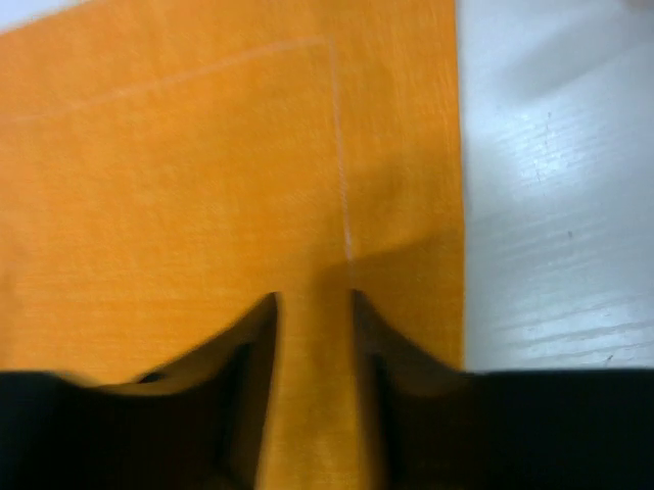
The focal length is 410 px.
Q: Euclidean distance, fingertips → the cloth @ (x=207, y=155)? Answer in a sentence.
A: I estimate 8.9 cm.
